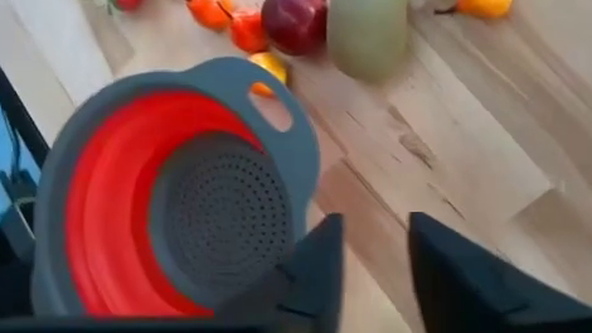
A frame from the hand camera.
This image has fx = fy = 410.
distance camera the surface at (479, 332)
6.2 centimeters, roughly.
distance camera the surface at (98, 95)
27.6 centimeters, roughly.
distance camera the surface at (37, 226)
30.2 centimeters, roughly.
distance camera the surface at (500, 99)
25.0 centimeters, roughly.
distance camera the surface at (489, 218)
25.5 centimeters, roughly.
